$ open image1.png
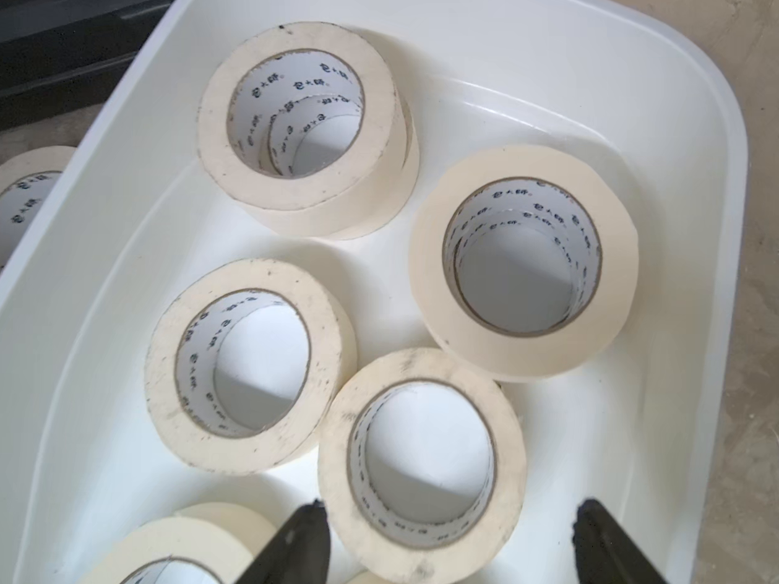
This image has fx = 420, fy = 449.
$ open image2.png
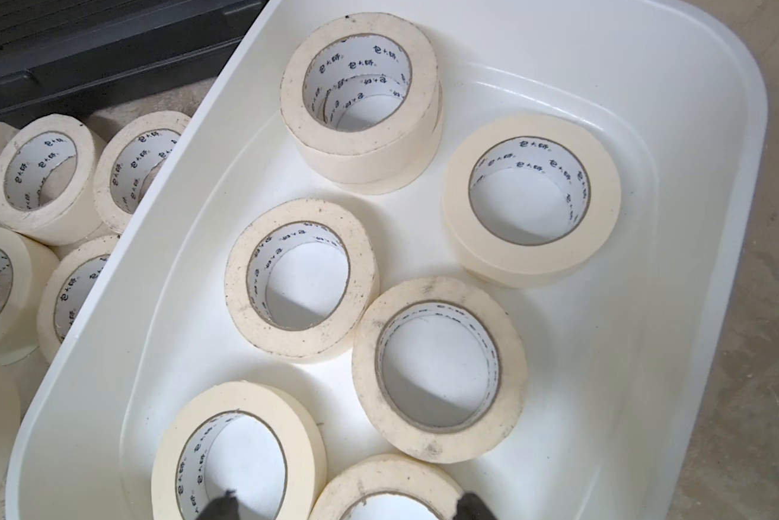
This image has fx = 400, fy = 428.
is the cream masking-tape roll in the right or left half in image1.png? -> left
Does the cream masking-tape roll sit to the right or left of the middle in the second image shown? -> right
